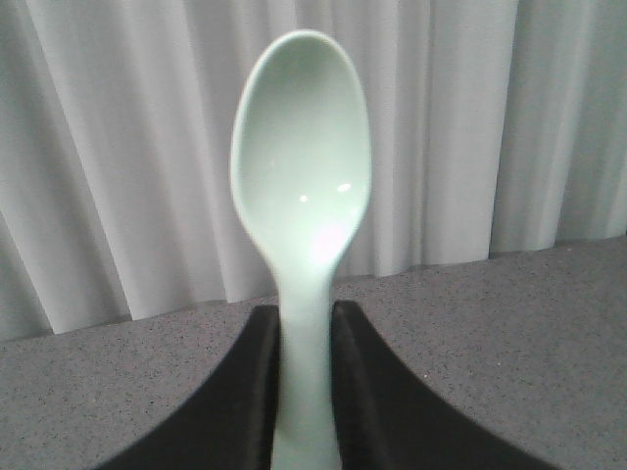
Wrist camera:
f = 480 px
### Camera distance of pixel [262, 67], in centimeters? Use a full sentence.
Pixel [262, 67] lies at roughly 12 cm from the camera.

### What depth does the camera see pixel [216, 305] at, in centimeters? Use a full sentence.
The distance between the lens and pixel [216, 305] is 80 cm.

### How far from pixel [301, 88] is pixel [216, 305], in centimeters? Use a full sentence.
The distance of pixel [216, 305] from pixel [301, 88] is about 71 cm.

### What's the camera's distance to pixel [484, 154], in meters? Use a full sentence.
From the lens, pixel [484, 154] is about 0.70 m away.

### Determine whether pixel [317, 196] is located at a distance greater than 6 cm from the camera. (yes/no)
Yes

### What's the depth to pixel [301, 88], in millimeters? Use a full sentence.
In this image, the depth of pixel [301, 88] is roughly 130 mm.

